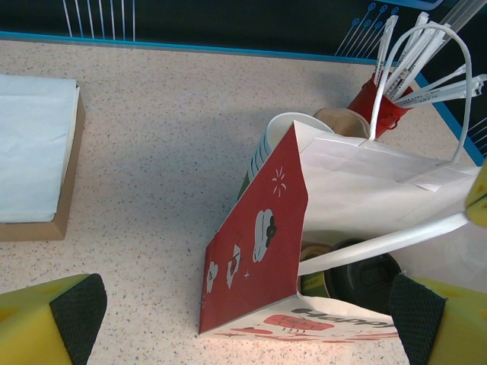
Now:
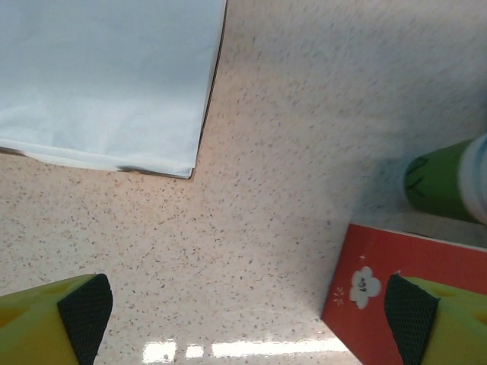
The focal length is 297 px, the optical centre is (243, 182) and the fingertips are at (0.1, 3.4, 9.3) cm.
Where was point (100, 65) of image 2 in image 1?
out of view
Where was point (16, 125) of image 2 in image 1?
out of view
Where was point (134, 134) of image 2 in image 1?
[2, 197]
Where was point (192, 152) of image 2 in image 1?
[53, 202]
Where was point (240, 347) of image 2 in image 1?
out of view
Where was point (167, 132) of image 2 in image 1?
[31, 191]
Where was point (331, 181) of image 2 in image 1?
[184, 219]
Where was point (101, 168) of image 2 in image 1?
out of view
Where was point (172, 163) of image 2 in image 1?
[36, 213]
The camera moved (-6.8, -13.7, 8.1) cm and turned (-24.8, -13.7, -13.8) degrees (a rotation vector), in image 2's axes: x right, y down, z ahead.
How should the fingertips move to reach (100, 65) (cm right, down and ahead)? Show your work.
Match in image 1: out of view, so can't triangulate
Depth by eye ≈ 24.2 cm
Right of the camera ≈ -11.8 cm
Down from the camera ≈ -9.7 cm
Offset = (right, down, depth) − fingertips = (-11.8, -9.7, 24.2) − (0.1, 3.4, 9.3) = (-11.9, -13.1, 14.9) cm
Between the fingers? no
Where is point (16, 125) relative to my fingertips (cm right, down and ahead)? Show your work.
Match in image 1: out of view, so can't triangulate
Depth by eye ≈ 23.2 cm
Right of the camera ≈ -18.0 cm
Down from the camera ≈ -4.5 cm
Offset = (right, down, depth) − fingertips = (-18.0, -4.5, 23.2) − (0.1, 3.4, 9.3) = (-18.1, -7.9, 13.9) cm
Between the fingers? no
